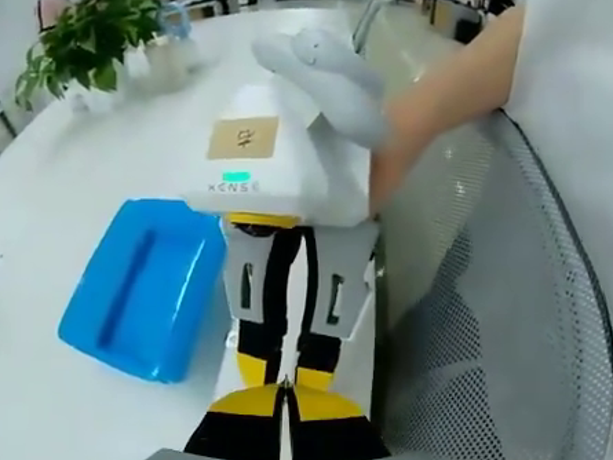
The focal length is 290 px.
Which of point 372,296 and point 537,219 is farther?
point 372,296

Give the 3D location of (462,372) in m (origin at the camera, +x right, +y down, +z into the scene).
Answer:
(0.121, 0.106, 0.180)

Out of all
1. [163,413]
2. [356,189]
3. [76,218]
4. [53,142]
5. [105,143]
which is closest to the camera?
[356,189]

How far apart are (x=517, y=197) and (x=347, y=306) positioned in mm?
174

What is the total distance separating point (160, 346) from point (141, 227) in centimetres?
13.7

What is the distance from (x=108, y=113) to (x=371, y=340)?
726 millimetres

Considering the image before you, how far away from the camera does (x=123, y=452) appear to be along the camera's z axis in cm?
16.1

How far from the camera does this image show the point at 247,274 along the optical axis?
0.164 m

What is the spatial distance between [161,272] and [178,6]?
0.660 m

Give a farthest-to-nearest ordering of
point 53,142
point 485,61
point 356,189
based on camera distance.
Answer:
point 53,142 > point 485,61 > point 356,189

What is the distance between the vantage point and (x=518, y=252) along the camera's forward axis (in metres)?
0.182

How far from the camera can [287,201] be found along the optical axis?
8.8 centimetres

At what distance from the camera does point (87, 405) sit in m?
0.182

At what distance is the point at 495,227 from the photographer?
0.695ft

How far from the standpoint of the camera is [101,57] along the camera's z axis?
0.416 metres

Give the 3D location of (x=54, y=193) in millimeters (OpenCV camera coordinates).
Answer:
(-450, -74, 375)

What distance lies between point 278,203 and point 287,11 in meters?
1.575

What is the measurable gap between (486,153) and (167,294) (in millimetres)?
341

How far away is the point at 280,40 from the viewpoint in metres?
0.080

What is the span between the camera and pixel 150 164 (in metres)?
0.395

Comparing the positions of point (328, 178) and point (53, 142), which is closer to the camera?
point (328, 178)

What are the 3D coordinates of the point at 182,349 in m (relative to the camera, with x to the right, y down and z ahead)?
(-0.101, 0.098, 0.209)

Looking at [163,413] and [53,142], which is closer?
[163,413]
